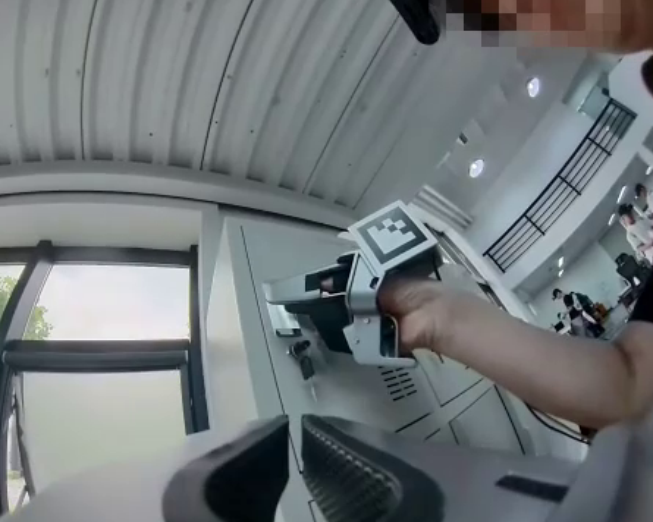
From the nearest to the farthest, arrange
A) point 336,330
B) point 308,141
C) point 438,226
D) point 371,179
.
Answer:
point 336,330 → point 308,141 → point 371,179 → point 438,226

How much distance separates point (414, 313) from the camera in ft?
0.672

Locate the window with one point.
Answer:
(103, 370)

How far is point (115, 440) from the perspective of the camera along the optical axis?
42.8 centimetres

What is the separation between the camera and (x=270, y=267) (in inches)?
14.87

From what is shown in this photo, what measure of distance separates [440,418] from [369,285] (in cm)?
31.4

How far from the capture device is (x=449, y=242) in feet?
19.584

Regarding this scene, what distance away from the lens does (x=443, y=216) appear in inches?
232.05

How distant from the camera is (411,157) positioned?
158.9cm

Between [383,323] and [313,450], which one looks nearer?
[313,450]

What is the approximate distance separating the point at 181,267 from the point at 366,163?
4.946 ft

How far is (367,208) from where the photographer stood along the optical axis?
1861 mm

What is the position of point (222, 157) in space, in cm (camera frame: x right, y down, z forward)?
(-63.3, -68.1, 129.0)

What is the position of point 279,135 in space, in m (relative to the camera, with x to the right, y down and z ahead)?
(-0.275, -0.807, 1.341)

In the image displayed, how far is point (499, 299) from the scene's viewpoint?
15.372 ft

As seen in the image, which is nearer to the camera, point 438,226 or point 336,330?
point 336,330

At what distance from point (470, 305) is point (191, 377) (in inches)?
37.67

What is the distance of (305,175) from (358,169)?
419 mm
